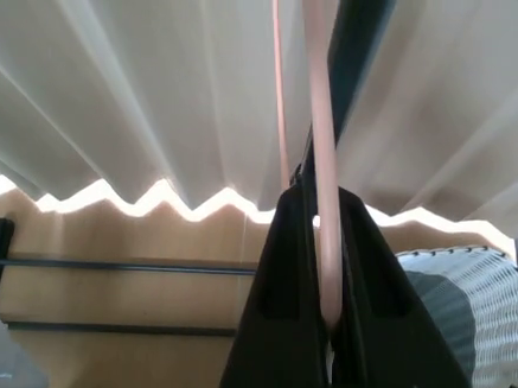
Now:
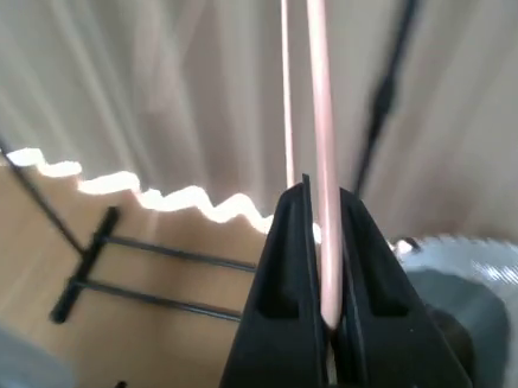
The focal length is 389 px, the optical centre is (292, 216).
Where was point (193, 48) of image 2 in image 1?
[26, 37]
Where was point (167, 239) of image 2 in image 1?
[80, 247]
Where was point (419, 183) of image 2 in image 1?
[370, 156]
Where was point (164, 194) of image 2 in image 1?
[60, 197]
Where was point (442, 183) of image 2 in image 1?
[397, 154]
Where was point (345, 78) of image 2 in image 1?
[264, 59]
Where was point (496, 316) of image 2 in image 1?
[463, 314]
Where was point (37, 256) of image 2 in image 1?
out of view
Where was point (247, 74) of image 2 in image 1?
[122, 63]
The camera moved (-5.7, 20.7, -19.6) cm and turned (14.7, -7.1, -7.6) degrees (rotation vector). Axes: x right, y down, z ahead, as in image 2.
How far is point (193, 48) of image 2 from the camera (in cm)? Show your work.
Same point in image 1: (26, 37)
Lens distortion: too large to triangulate
Depth ≈ 78.4 cm
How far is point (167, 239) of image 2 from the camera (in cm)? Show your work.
Same point in image 1: (80, 247)
Lens distortion: small
Corrected for the turn = (80, 247) rotated by (-14.7, 7.1, 7.6) degrees = (122, 321)
Shift in y = 321 - 239 = 82 px
Pixels from centre = 321 - 216 = 105 px
Depth = (focal length · move down - pixels from centre · move ahead) / shift = (389 · 20.7 - 105 · (-19.6)) / 82 = (8052.3 - (-2058)) / 82 = 10110.3 / 82 = 123.3 cm
